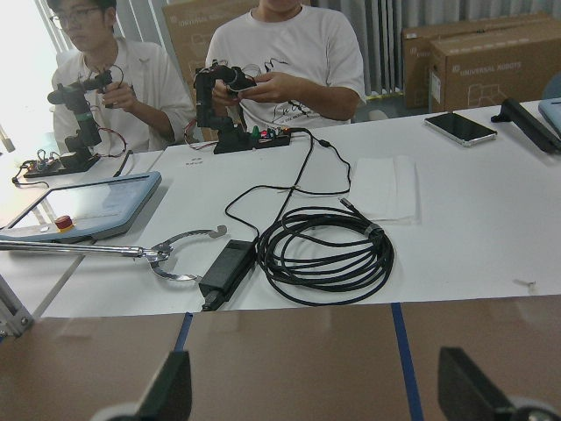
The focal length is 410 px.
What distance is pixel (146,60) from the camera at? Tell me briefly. Somewhere near 4.6 ft.
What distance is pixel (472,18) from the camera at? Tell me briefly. Somewhere near 9.6 ft.
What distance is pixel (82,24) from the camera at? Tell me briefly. Somewhere near 4.1 ft.
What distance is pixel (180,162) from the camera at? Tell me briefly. Somewhere near 3.4 ft.
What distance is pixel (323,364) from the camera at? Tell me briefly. Somewhere near 1.3 ft.
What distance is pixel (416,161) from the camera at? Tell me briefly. Somewhere near 2.8 ft.
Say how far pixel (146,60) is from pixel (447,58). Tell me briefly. roughly 5.5 ft
